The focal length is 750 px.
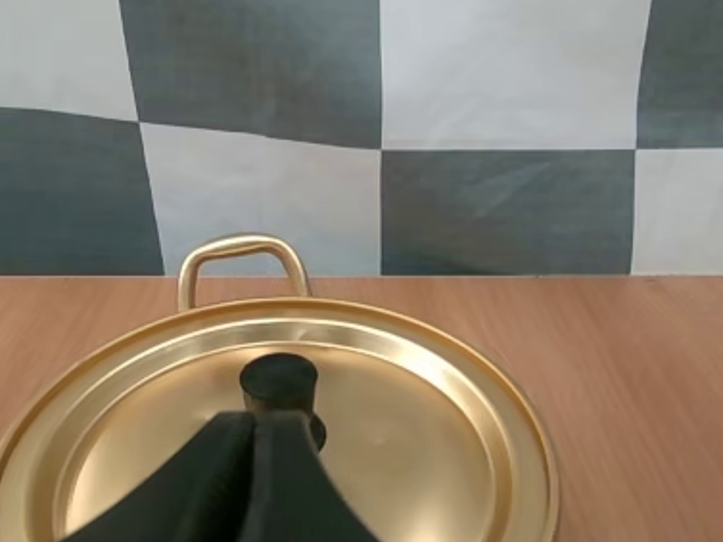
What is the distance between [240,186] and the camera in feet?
1.564

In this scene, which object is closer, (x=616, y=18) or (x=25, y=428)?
(x=25, y=428)

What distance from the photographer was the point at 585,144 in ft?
1.488

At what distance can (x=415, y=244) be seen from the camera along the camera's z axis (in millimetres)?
470

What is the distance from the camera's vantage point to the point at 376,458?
0.244 metres

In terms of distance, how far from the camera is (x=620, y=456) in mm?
332

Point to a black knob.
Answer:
(282, 376)

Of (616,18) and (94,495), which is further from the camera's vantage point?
(616,18)

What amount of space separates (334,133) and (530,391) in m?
0.189

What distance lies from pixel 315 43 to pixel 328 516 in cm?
38.3

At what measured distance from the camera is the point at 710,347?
1.323 ft

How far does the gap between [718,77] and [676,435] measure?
0.225 meters

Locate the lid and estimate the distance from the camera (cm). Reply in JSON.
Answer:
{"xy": [424, 468], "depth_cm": 24.0}

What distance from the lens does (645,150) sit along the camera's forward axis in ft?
1.498

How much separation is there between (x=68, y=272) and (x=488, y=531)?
423mm

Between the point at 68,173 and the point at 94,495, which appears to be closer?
the point at 94,495

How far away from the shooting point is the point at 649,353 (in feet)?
1.310

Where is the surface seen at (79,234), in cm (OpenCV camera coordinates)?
(-20.1, -2.6, 52.7)

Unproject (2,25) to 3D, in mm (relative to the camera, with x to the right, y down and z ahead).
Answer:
(-224, -154, 454)
